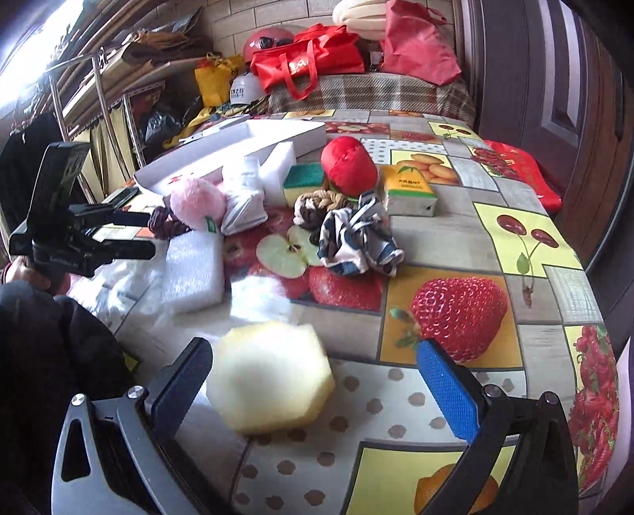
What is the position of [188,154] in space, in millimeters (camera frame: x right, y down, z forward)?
(-271, -246, 434)

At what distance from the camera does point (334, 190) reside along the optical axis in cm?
24.6

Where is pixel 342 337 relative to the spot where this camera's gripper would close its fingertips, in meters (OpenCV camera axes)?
(0.017, 0.007, 0.020)

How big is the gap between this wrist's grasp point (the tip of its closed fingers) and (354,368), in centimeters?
3.1

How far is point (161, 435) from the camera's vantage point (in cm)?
5.4

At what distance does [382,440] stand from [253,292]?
0.136 m

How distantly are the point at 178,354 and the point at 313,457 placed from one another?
0.376 ft

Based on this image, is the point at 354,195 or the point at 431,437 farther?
the point at 354,195

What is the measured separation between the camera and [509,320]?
0.132 meters

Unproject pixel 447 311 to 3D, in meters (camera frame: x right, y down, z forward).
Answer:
(0.092, 0.029, 0.149)

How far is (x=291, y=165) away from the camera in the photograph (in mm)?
269

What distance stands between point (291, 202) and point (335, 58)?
0.722 meters

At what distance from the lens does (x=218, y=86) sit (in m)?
0.809

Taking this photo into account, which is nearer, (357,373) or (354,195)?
(357,373)

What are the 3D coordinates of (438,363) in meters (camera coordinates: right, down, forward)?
(0.050, 0.038, 0.084)

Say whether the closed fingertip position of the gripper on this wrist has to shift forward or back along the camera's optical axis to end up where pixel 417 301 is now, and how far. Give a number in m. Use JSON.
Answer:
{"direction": "forward", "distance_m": 0.030}

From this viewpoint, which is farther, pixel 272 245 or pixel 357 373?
pixel 272 245

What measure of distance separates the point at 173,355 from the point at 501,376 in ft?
0.724

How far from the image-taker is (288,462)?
0.313 ft

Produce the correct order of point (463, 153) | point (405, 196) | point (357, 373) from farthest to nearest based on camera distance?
point (463, 153) → point (405, 196) → point (357, 373)

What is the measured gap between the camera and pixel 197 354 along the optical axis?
0.306 ft

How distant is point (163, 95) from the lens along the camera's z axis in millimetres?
878

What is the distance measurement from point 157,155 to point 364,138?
1.223 metres

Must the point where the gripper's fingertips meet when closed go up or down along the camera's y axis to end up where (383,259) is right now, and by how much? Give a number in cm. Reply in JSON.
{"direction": "up", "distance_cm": 4.3}

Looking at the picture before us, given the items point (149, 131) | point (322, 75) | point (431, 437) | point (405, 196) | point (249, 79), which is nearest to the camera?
point (431, 437)

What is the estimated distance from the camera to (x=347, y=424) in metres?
0.109

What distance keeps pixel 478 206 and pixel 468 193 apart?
0.031 m
